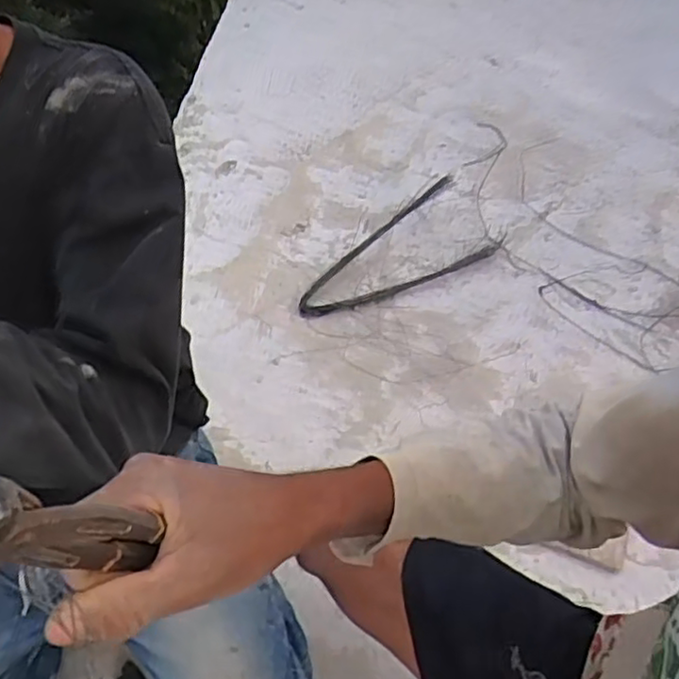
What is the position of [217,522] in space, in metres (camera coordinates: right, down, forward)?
(-0.058, 0.088, 0.318)

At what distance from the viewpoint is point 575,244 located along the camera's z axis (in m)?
1.441

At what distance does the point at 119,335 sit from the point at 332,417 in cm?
74.1

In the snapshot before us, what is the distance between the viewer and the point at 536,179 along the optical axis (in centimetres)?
159.2

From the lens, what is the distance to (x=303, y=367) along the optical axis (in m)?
1.247

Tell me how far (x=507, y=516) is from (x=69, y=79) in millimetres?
456

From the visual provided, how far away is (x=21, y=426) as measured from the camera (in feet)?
1.345

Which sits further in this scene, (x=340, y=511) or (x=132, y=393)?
(x=132, y=393)

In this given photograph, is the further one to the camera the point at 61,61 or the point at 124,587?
the point at 61,61

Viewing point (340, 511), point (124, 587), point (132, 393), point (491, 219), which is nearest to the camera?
point (124, 587)

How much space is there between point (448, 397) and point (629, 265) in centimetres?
52.1

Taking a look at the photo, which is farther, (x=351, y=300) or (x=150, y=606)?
(x=351, y=300)

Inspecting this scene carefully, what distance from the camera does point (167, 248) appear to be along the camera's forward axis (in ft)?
1.654

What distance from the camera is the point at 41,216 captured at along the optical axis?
523 millimetres

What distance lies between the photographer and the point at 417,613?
2.218 feet

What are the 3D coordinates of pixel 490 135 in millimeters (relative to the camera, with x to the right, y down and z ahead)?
(400, -540, 1764)

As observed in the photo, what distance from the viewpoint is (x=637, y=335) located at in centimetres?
124.8

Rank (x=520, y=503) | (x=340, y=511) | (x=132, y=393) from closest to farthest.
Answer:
1. (x=340, y=511)
2. (x=520, y=503)
3. (x=132, y=393)

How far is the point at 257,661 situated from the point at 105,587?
453 mm

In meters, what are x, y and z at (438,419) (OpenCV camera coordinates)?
(0.170, 0.138, 1.153)

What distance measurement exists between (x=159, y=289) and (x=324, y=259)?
97.1 cm

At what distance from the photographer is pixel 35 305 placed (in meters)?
0.582

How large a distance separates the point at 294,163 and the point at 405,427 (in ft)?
2.750
